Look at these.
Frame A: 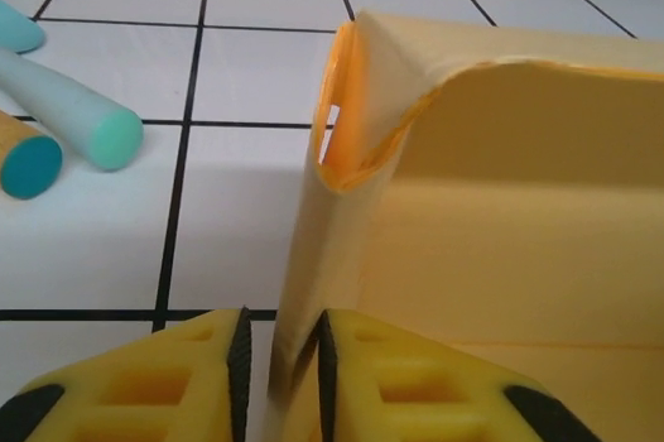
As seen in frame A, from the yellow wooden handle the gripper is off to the right.
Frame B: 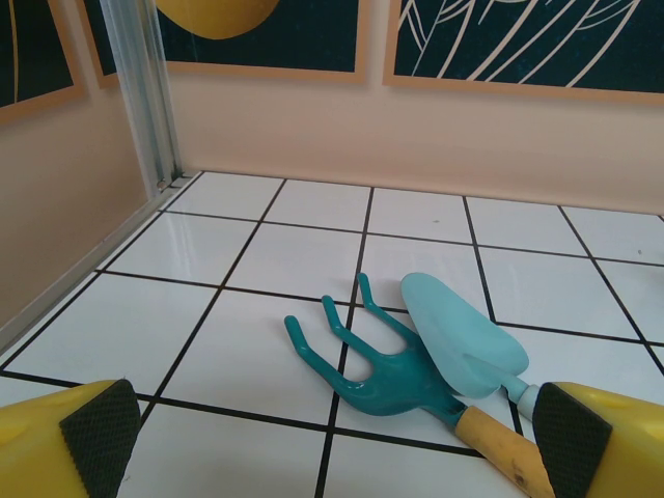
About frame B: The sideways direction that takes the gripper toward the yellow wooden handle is right.
